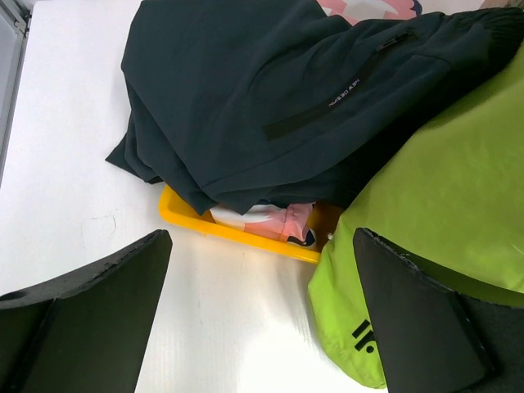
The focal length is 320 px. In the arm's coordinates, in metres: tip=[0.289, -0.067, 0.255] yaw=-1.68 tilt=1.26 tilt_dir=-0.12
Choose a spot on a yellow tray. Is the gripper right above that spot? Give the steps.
Yellow tray: at (238, 232)
Going straight down, the gripper lands at: (257, 291)
Offset right in the image: about -0.021 m
Offset up in the image: about 0.054 m
Image right, in the arm's axes = (cos(yaw), sin(yaw)) = (cos(-1.68), sin(-1.68)) = (-0.109, -0.994)
Image up, in the arm's axes = (-sin(yaw), cos(yaw)) = (0.994, -0.109)
Move = offset right * image right + offset up * image up = -0.021 * (-0.109, -0.994) + 0.054 * (0.994, -0.109) = (0.056, 0.015) m
Goal = tip + move = (0.289, -0.067) + (0.056, 0.015) = (0.345, -0.052) m
Length of the move = sqrt(0.056^2 + 0.015^2) = 0.058 m
Lined up (within 0.02 m)? 0.058 >= 0.02, so no
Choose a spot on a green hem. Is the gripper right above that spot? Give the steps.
Green hem: at (435, 197)
Going straight down, the gripper lands at: (257, 291)
Offset right in the image: about 0.110 m
Offset up in the image: about 0.035 m
Image right, in the arm's axes = (cos(yaw), sin(yaw)) = (cos(-1.68), sin(-1.68)) = (-0.109, -0.994)
Image up, in the arm's axes = (-sin(yaw), cos(yaw)) = (0.994, -0.109)
Move = offset right * image right + offset up * image up = 0.110 * (-0.109, -0.994) + 0.035 * (0.994, -0.109) = (0.023, -0.113) m
Goal = tip + move = (0.289, -0.067) + (0.023, -0.113) = (0.312, -0.180) m
Length of the move = sqrt(0.023^2 + (-0.113)^2) = 0.115 m
Lined up (within 0.02 m)? 0.115 >= 0.02, so no
